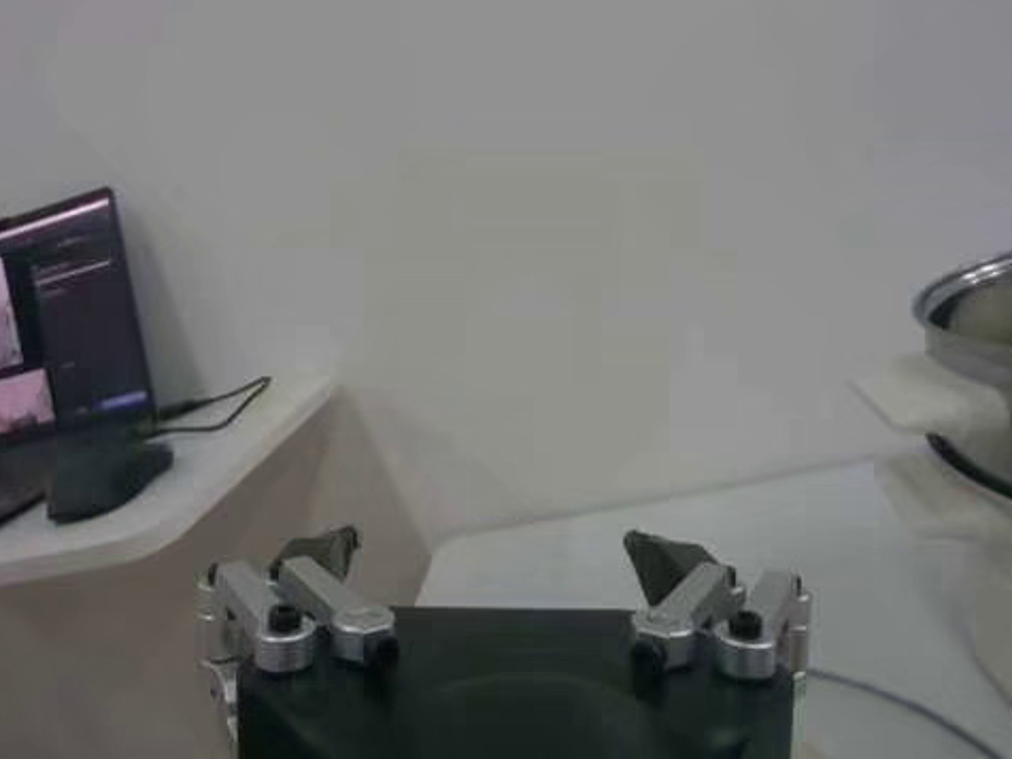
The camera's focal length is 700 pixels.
Wider than 14 cm? I mean the handle at [925, 398]. Return a boolean.

false

Which of these is closer to the viewer: the laptop or the handle at [925, 398]?

handle

